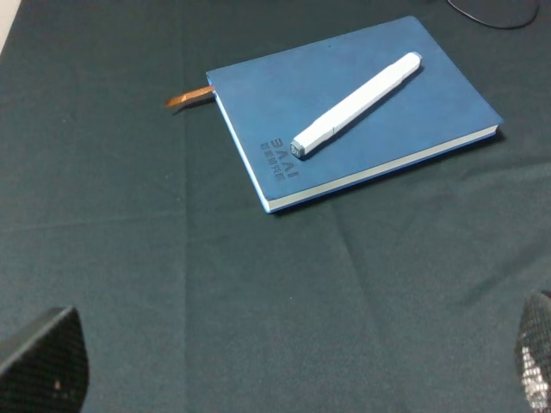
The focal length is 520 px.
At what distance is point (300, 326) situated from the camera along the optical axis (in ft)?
1.146

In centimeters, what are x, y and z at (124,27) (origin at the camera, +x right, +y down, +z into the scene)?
(-15.6, -18.2, 52.8)

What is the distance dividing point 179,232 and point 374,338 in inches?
6.31

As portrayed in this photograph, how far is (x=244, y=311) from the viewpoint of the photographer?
0.355 metres

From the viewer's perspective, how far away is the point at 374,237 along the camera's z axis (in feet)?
1.274

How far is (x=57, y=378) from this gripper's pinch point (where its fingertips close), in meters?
0.052

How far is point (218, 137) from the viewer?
0.445 m

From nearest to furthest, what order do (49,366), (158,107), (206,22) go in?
(49,366)
(158,107)
(206,22)

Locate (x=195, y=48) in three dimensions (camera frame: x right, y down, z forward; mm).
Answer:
(-83, -156, 510)

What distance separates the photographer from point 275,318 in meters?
0.353

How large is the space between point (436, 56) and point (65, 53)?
0.348 m

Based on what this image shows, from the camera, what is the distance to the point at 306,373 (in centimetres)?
33.2

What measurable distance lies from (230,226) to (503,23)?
0.355 meters

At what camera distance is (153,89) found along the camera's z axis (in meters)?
0.478

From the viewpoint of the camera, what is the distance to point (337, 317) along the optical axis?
1.158 ft

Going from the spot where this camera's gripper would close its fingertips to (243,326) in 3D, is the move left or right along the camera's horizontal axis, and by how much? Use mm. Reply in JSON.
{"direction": "left", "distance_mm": 28}

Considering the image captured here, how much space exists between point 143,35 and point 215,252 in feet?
0.861

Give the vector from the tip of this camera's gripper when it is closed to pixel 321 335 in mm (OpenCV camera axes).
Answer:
(24, 54, 222)

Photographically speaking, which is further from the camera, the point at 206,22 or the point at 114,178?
the point at 206,22

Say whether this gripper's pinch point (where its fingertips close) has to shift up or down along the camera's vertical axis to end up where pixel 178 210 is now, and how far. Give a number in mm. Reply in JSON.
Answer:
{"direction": "up", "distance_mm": 29}

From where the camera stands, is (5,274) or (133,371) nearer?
(133,371)

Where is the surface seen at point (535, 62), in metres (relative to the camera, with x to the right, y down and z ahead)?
(0.241, -0.138, 0.497)

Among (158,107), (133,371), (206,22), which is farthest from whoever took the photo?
(206,22)

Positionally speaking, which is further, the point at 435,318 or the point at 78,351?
the point at 435,318

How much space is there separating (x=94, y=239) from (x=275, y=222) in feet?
0.441

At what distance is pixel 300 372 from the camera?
0.332m

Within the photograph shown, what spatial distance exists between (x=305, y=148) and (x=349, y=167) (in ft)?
0.124
